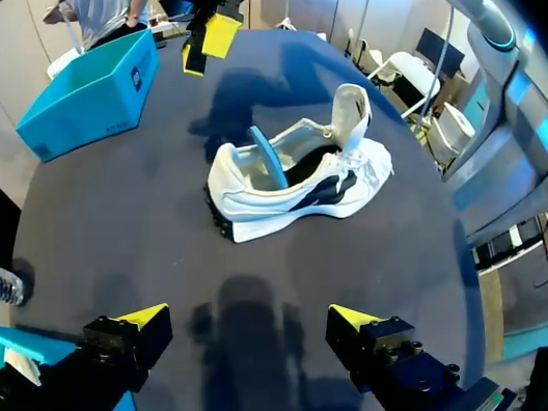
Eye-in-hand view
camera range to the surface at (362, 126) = 19.0cm
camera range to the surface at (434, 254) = 30.2cm
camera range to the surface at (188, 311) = 22.7cm
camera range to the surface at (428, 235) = 31.9cm
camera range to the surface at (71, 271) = 21.9cm
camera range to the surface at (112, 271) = 23.5cm
